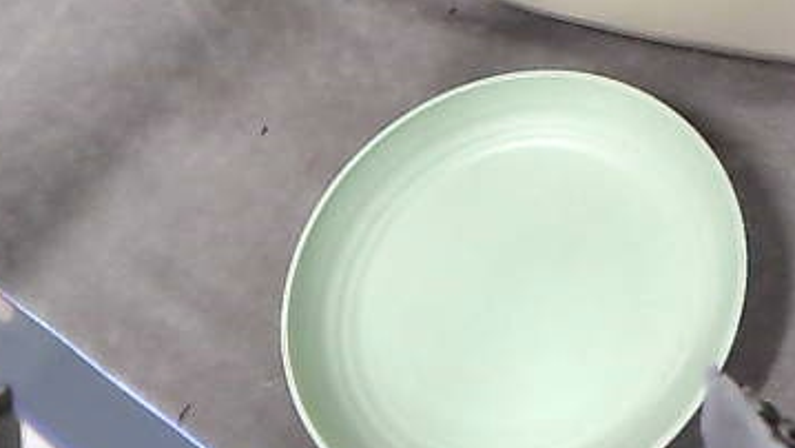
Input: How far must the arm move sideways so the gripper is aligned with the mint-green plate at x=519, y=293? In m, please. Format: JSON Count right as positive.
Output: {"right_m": 0.061}
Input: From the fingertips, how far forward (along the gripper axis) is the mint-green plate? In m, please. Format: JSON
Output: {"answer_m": 0.262}
